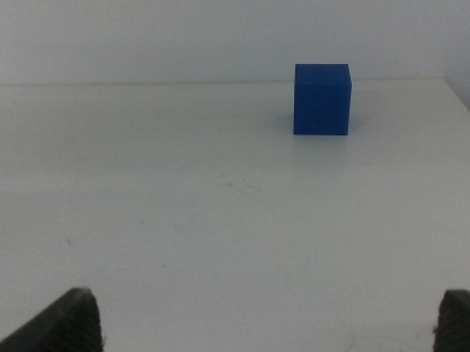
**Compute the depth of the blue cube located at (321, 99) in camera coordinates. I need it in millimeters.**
496 mm

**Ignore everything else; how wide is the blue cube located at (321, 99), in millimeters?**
50 mm

